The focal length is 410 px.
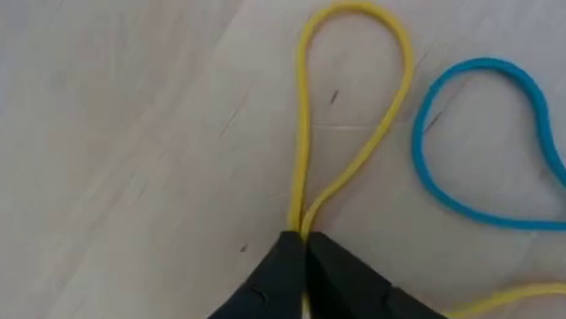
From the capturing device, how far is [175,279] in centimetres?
9.8

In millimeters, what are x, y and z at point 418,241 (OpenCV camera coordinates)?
(30, 18, 91)

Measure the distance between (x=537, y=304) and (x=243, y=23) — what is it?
3.49 inches

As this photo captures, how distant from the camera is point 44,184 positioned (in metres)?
0.10

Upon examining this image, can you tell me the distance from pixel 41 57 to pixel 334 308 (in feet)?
0.30

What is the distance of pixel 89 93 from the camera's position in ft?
0.32

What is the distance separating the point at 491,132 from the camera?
0.294ft

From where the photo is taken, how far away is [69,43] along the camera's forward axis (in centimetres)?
9.9

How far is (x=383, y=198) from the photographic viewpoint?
9.2 centimetres

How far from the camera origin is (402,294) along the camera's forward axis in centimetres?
7.1

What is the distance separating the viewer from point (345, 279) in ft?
0.25

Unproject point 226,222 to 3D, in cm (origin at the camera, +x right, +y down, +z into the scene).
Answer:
(-1.4, 1.5, 9.6)

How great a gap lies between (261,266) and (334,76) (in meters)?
0.04

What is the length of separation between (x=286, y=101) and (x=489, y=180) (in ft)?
0.15

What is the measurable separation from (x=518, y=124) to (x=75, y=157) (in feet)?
0.34

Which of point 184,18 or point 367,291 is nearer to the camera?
point 367,291

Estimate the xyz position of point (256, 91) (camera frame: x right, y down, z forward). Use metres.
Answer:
(-0.006, -0.015, 0.095)

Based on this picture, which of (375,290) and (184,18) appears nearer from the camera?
(375,290)

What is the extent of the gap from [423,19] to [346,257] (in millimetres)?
53

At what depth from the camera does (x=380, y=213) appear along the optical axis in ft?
0.30
